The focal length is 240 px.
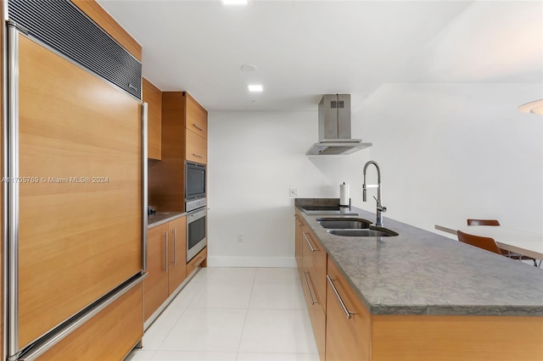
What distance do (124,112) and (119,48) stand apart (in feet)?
1.29

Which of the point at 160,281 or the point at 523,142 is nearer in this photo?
the point at 160,281

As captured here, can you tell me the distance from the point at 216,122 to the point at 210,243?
177 cm

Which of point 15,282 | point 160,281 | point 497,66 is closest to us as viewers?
point 15,282

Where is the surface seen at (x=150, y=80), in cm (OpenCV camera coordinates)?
(-123, -101, 245)

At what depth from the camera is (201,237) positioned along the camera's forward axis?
3.24 m

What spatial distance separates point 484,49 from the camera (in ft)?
7.51

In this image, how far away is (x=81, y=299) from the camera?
1157 millimetres

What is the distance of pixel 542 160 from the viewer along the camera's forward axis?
321 cm

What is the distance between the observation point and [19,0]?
88 centimetres

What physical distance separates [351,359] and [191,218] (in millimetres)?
2327

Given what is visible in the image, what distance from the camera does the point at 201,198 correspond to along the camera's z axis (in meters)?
3.22

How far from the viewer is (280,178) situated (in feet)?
11.4

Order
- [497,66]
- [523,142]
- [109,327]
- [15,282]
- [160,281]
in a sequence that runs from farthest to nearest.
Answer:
[523,142], [497,66], [160,281], [109,327], [15,282]

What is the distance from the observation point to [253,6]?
4.51 feet

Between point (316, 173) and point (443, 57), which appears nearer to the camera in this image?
point (443, 57)

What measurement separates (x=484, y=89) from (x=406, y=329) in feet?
12.9

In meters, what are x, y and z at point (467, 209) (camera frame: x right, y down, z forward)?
(2.66, 0.40, 3.29)

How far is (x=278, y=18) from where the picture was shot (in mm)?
1470

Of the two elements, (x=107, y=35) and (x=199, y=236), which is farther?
(x=199, y=236)

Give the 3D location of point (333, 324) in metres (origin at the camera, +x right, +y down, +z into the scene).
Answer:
(0.30, 0.70, 1.16)

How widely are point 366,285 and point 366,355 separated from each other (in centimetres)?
19

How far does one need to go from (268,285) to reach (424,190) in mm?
2453
